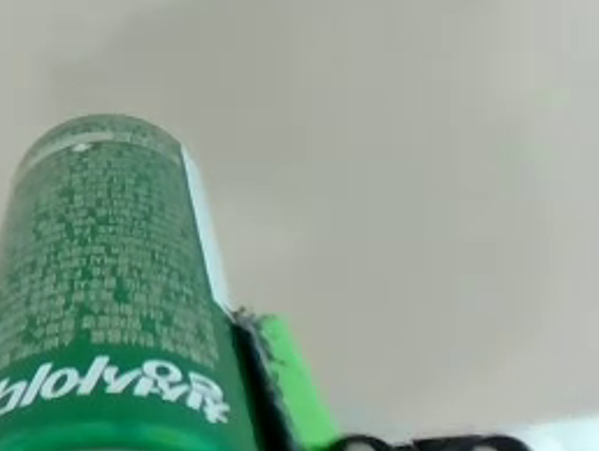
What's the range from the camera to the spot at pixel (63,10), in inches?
12.9
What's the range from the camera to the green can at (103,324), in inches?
4.5
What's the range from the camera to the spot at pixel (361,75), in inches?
14.3
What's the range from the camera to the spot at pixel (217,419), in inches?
4.1
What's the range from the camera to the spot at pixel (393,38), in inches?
14.2
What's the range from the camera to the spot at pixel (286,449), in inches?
4.4
